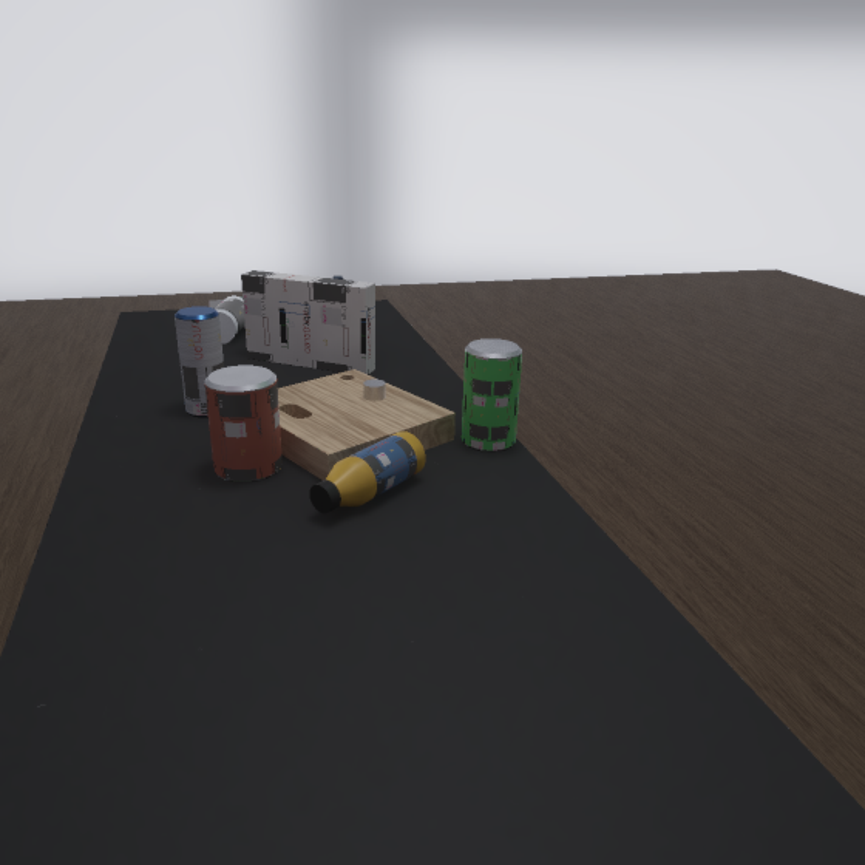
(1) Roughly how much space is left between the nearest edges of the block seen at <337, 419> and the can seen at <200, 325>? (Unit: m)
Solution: 0.04
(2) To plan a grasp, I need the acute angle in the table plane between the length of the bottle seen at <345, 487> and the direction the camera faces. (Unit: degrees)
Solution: 36
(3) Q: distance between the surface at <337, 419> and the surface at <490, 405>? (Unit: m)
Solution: 0.18
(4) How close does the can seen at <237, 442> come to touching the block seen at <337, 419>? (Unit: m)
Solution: 0.01
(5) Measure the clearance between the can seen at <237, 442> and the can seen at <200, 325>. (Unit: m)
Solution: 0.12
